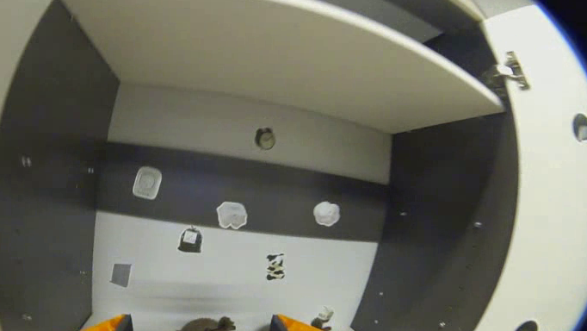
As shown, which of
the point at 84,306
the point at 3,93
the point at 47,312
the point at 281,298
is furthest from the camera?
the point at 281,298

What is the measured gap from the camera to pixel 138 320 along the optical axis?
1.064 ft

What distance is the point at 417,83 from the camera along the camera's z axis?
288 mm

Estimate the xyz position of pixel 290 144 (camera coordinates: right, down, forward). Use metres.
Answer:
(-0.004, -0.036, 0.419)

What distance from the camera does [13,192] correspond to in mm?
113

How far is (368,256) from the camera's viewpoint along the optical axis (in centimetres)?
47.3

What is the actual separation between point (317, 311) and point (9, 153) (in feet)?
1.69

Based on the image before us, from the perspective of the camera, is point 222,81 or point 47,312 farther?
point 222,81

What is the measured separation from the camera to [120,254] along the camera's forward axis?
0.32 metres

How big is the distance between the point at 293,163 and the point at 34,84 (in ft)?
1.15

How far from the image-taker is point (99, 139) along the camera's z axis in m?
0.29

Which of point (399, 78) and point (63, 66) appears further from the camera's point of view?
point (399, 78)

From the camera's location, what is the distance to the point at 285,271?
16.32 inches

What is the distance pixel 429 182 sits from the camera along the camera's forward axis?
390 millimetres

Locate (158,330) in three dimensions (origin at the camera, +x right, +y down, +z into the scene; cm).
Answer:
(-19.4, 29.8, 32.2)

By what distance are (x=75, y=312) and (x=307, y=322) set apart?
0.39 meters

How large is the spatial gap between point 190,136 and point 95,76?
0.16 metres

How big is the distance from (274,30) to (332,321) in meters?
0.53

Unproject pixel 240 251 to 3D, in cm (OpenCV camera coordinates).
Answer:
(-7.5, 14.5, 38.8)

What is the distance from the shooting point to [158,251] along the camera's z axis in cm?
34.5

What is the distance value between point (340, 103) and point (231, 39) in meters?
0.19

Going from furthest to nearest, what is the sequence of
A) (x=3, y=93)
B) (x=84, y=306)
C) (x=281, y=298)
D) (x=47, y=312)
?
(x=281, y=298) > (x=84, y=306) > (x=47, y=312) > (x=3, y=93)

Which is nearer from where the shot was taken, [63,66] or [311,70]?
[63,66]
